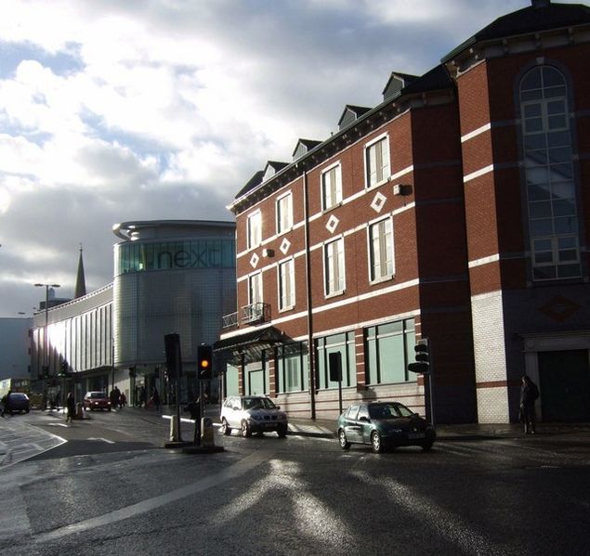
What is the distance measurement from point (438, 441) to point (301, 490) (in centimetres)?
1160

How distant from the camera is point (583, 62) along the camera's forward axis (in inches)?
1095

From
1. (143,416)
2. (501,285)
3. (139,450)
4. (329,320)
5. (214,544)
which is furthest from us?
(143,416)

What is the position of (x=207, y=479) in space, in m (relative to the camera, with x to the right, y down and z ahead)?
(-1.55, 3.58, 14.48)

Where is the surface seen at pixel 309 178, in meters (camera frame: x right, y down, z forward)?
(0.71, -4.78, 39.22)

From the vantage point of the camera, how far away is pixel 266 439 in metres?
26.8

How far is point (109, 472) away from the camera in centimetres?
1684

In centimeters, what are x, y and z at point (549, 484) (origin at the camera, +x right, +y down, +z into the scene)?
(369, 299, 1184)

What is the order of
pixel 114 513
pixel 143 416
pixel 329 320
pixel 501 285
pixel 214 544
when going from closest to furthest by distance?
pixel 214 544
pixel 114 513
pixel 501 285
pixel 329 320
pixel 143 416

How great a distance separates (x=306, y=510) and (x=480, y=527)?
2.52 metres

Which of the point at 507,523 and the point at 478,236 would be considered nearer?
the point at 507,523

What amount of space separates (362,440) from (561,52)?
51.8 ft

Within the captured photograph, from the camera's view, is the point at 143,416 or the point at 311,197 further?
the point at 143,416

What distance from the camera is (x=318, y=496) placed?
11.6m

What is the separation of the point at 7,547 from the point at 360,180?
2765 centimetres

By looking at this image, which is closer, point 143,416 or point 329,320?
point 329,320

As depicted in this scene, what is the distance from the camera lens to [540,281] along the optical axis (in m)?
27.3

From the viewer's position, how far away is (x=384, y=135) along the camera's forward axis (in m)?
33.2

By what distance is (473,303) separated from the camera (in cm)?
2878

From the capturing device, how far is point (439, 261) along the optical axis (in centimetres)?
3033

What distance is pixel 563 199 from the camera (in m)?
27.6

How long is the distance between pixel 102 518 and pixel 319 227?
28.5 meters

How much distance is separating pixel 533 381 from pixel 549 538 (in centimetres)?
1988
